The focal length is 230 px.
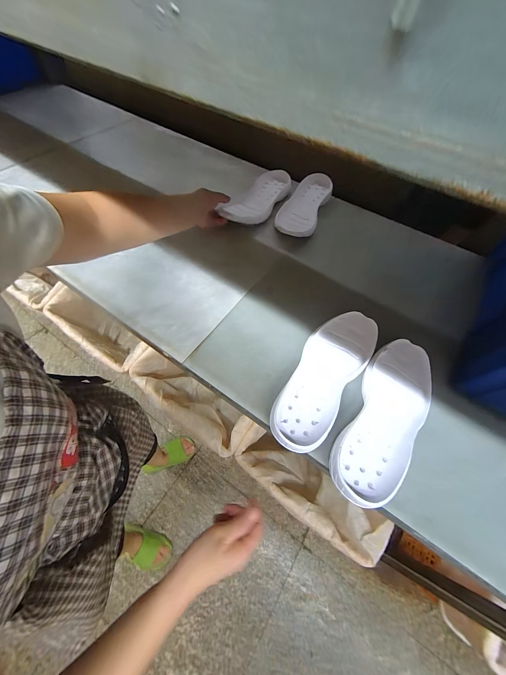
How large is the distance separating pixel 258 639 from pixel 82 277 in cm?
141.2

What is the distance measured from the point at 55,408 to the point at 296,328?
36.0cm

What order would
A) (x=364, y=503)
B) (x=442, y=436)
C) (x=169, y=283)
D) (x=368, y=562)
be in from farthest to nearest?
(x=368, y=562), (x=169, y=283), (x=442, y=436), (x=364, y=503)

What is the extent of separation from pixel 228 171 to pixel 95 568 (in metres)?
1.03

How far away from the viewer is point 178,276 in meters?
0.49

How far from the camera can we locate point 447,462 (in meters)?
0.35

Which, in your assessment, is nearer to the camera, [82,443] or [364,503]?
[364,503]

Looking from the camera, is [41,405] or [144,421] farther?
[144,421]

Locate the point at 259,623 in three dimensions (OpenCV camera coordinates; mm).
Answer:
(27, 1137, 925)

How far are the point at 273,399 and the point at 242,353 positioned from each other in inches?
3.93

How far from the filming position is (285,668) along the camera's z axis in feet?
2.85

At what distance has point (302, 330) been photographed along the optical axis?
441 mm

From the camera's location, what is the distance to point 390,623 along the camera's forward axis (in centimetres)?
96.2

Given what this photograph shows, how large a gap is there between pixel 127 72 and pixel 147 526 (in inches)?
54.50

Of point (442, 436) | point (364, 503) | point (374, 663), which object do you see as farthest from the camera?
point (374, 663)

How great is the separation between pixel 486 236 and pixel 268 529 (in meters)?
1.53

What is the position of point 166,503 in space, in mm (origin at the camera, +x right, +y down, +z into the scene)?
(-399, 763, 1070)

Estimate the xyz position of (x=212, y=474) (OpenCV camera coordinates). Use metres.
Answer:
(-0.195, 0.671, 1.134)

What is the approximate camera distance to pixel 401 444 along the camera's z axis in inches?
13.41

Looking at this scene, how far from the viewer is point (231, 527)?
0.982ft

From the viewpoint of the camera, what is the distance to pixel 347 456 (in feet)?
1.08

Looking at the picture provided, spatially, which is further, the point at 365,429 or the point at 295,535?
the point at 295,535

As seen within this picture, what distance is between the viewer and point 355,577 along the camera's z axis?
100.7 centimetres
